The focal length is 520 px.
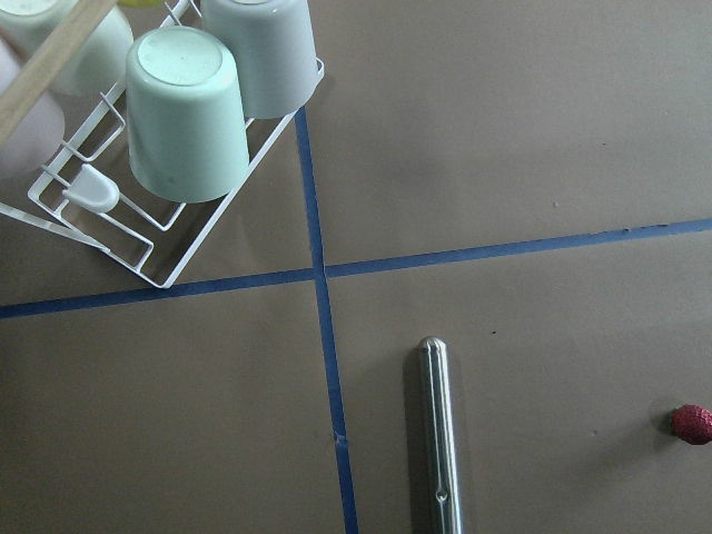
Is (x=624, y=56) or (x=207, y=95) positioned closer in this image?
(x=207, y=95)

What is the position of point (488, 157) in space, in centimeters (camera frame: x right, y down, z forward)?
(11.3, -9.6, 44.2)

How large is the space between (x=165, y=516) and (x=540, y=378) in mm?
314

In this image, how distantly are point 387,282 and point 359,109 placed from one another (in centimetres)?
14.9

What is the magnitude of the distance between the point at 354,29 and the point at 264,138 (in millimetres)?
125

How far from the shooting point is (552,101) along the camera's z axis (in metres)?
0.450

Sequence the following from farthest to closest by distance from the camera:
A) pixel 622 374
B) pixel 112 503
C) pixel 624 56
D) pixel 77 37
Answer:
1. pixel 624 56
2. pixel 622 374
3. pixel 112 503
4. pixel 77 37

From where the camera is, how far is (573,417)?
0.421 m

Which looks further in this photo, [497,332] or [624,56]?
[624,56]

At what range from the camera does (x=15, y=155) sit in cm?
32.4

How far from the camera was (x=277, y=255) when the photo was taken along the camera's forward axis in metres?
0.422

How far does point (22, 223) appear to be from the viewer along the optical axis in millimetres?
413

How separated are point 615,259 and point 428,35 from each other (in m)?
0.251

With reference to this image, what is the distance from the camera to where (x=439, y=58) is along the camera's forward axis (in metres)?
0.449

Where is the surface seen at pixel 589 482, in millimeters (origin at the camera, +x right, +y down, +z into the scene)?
(187, 171, 416)

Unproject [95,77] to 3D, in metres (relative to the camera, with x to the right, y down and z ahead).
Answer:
(-0.173, -0.128, 0.342)

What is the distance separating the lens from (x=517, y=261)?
1.420 ft

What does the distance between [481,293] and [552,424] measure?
12.0cm

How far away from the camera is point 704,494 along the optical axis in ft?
1.380

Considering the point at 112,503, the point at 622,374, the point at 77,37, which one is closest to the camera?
the point at 77,37

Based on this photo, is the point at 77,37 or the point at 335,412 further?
the point at 335,412

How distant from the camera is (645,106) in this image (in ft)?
1.493

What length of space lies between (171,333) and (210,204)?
10.8cm
